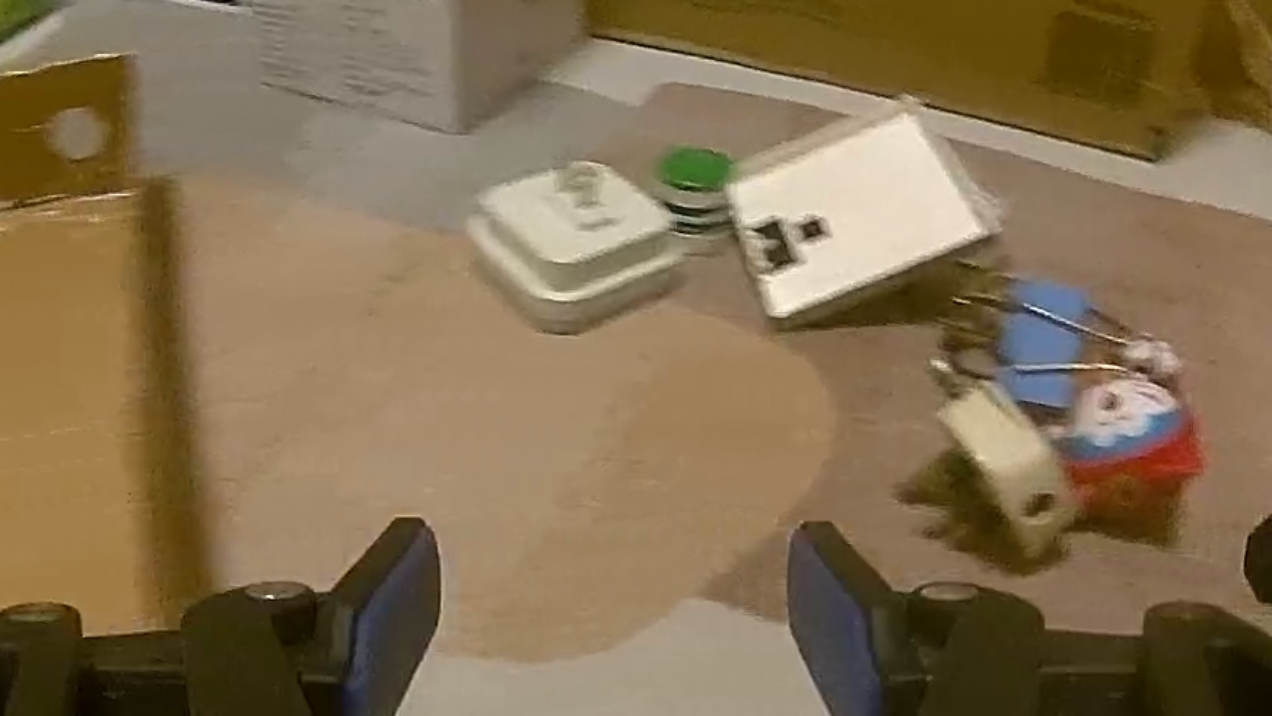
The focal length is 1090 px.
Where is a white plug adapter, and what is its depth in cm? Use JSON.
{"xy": [1001, 479], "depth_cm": 28.3}
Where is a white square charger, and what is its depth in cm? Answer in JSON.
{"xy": [578, 245], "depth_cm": 37.7}
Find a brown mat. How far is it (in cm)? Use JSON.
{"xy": [590, 435], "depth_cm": 34.0}
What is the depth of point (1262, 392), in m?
0.370
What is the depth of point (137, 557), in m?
0.283
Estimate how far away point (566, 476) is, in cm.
32.6
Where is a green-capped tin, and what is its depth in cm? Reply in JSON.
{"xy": [695, 187], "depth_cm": 41.2}
